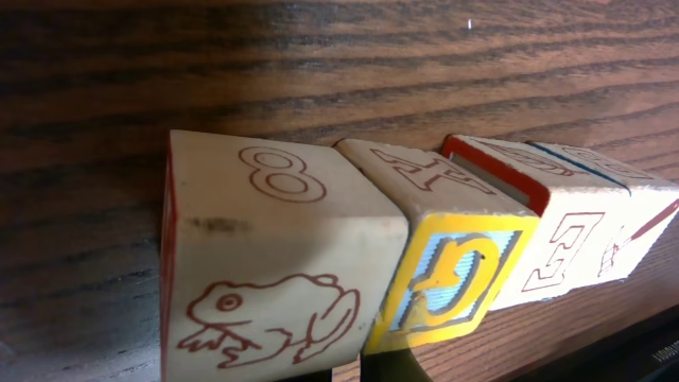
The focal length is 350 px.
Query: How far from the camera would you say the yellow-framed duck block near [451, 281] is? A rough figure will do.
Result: 6 centimeters
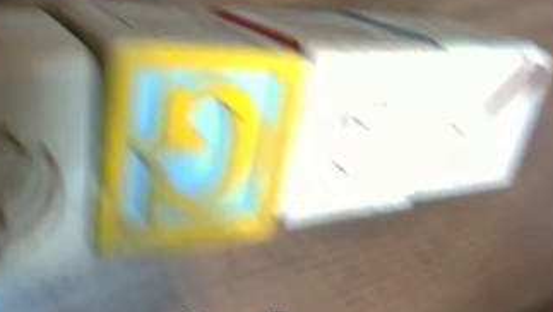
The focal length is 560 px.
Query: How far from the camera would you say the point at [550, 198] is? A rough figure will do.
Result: 21 centimeters
